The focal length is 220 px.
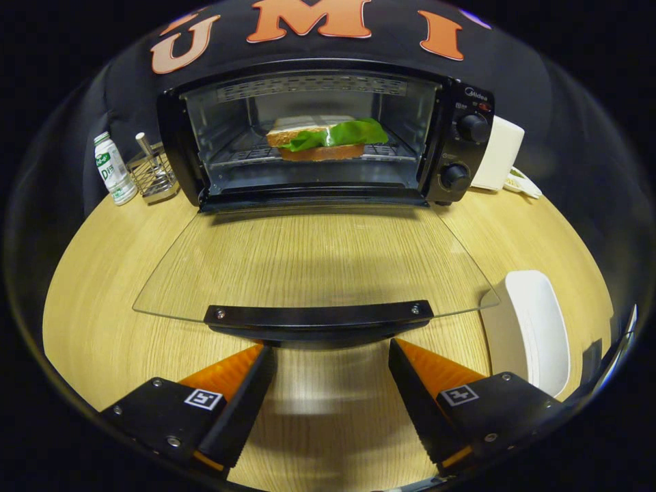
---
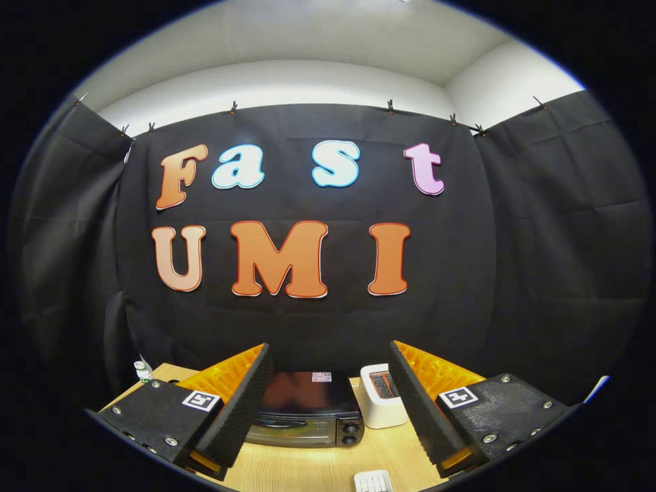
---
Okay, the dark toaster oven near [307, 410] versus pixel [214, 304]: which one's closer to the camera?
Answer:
The dark toaster oven near [307, 410].
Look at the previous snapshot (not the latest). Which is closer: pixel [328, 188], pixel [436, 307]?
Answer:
Pixel [436, 307].
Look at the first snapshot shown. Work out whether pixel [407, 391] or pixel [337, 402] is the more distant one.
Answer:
Pixel [337, 402].
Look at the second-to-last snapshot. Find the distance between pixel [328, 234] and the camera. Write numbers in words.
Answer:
Twenty-three centimetres.
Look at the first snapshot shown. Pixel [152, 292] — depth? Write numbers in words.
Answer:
Sixteen centimetres.
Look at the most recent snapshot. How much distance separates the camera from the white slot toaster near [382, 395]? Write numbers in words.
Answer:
Forty centimetres.
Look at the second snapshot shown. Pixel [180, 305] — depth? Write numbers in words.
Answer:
Seventy-four centimetres.
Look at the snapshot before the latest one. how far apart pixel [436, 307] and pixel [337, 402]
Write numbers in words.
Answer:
Twelve centimetres.
